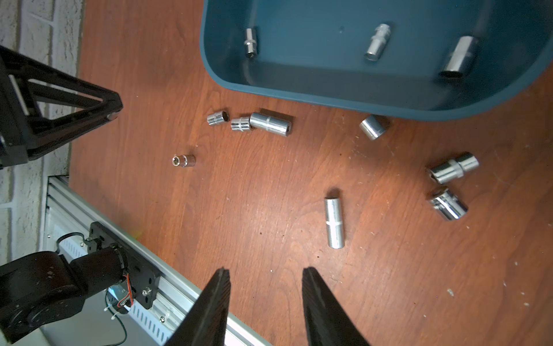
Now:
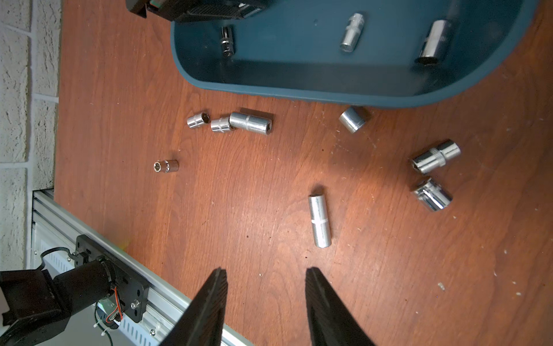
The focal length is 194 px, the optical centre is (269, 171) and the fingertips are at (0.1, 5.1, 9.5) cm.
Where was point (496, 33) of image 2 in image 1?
[524, 54]
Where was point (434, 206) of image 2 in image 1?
[449, 215]
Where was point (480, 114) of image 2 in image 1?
[501, 129]
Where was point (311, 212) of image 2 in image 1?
[326, 213]
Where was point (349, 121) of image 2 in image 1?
[369, 128]
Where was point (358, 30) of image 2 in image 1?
[383, 40]
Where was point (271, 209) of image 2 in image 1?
[285, 209]
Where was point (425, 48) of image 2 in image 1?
[450, 62]
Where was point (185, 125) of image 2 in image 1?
[204, 122]
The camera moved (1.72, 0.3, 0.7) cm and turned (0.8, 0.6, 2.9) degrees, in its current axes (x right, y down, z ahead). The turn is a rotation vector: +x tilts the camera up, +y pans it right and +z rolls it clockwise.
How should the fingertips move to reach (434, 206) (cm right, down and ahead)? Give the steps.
Match in image 1: (449, 215)
Lens distortion: small, but non-square pixels can throw off triangulation
Estimated depth ≈ 15.1 cm
Right of the camera ≈ 12.9 cm
Down from the camera ≈ 2.5 cm
Offset = (right, down, depth) - fingertips = (12.9, 2.5, 15.1) - (0.1, 5.1, 9.5) = (12.8, -2.6, 5.6) cm
Between the fingers? no
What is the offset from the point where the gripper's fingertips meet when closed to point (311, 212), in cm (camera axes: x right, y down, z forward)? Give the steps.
Match in image 1: (326, 213)
Lens distortion: small
With the camera's turn undone = (326, 213) rotated by (-0.8, -0.6, -2.9) degrees = (326, 213)
Parallax in x = 326 - 311 = 15 px
Pixels from centre = 326 - 269 = 57 px
Depth = (focal length · move right - pixels from centre · move ahead) / parallax = (194 · 1.72 - 57 · 0.7) / 15 = (333.68 - 39.9) / 15 = 293.78 / 15 = 19.6 cm
Right of the camera ≈ 4.2 cm
Down from the camera ≈ 3.8 cm
Offset = (right, down, depth) - fingertips = (4.2, 3.8, 19.6) - (0.1, 5.1, 9.5) = (4.1, -1.3, 10.1) cm
Between the fingers? no
